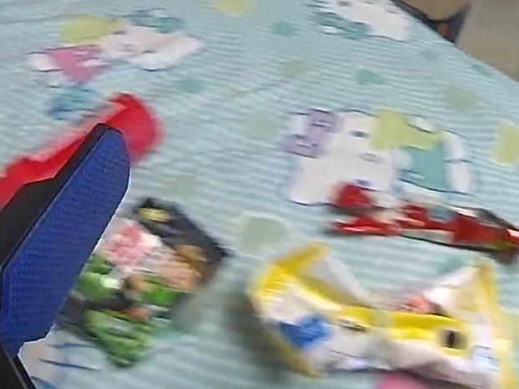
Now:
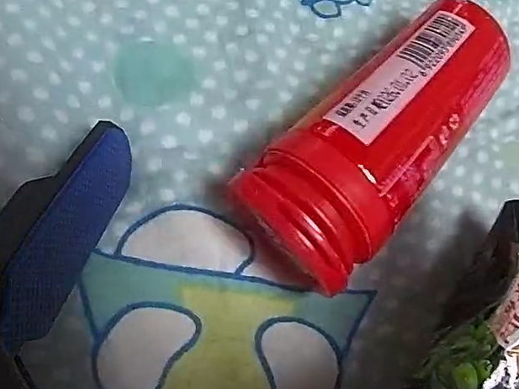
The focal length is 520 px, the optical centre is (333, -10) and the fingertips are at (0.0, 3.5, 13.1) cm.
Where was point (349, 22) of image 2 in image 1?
[72, 120]
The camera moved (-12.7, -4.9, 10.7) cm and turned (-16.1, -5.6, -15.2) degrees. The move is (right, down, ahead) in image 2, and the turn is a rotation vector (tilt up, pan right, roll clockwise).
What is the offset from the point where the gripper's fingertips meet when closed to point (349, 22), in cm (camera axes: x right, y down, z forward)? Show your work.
In image 1: (72, 120)
Lens distortion: too large to triangulate
Estimated depth ≈ 16.7 cm
Right of the camera = (x - centre x) × depth / focal length = (349 - 333) × 16.7 / 520 = 0.5 cm
Down from the camera = (y - centre y) × depth / focal length = (22 - (-10)) × 16.7 / 520 = 1.0 cm
From the fingertips = (right, down, depth) - fingertips = (0.5, 1.0, 16.7) - (0.0, 3.5, 13.1) = (0.5, -2.5, 3.6) cm
If I closed now, would that point be between the fingertips? no
